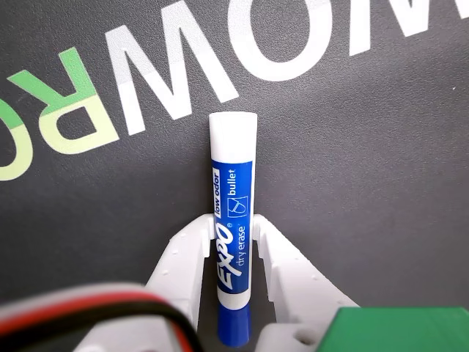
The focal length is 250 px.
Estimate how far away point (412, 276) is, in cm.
13.3
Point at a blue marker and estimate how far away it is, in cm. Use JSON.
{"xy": [233, 130], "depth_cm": 9.4}
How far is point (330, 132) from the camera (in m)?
0.11
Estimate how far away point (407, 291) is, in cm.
13.7
